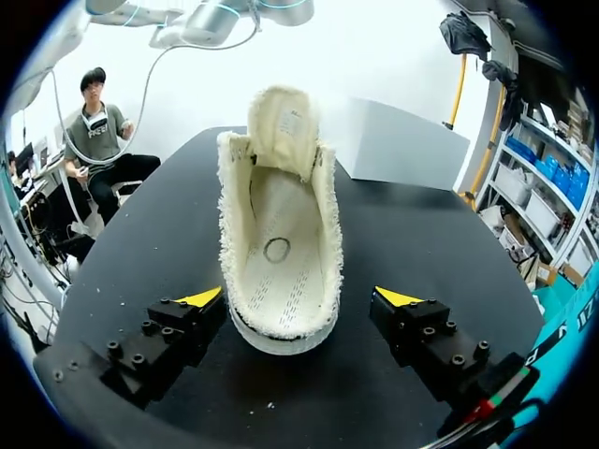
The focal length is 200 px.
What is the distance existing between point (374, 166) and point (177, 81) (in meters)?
1.575

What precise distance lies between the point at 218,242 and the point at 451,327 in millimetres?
194

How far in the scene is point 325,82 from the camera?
116.4 centimetres

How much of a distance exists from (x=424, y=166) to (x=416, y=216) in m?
0.140

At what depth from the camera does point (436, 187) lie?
0.368m

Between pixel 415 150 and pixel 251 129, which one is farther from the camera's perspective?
pixel 415 150

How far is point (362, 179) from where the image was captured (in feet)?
1.098

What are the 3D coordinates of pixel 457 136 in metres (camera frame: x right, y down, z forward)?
(0.324, -0.179, 0.282)

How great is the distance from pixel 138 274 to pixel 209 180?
0.607ft

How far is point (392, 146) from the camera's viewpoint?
29.5 centimetres

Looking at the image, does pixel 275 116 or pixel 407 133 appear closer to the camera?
pixel 275 116

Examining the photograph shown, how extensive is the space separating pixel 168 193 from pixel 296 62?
1.358m

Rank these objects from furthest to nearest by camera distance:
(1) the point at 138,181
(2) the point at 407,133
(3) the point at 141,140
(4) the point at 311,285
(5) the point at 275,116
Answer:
(3) the point at 141,140 > (1) the point at 138,181 > (2) the point at 407,133 > (5) the point at 275,116 > (4) the point at 311,285

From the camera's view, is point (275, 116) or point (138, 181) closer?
point (275, 116)

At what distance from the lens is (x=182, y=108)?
3.743 ft

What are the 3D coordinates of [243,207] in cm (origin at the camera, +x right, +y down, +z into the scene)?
(-4.8, -1.3, 16.3)

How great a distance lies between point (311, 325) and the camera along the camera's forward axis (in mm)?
87

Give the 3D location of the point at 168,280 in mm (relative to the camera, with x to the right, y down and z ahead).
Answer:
(-116, 50, 139)

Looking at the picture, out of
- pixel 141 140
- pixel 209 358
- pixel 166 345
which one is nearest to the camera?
pixel 166 345

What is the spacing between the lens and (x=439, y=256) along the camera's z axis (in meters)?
0.199

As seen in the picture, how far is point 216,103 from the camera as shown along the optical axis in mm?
1178

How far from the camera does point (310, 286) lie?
145 millimetres

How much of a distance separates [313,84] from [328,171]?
4.668 feet
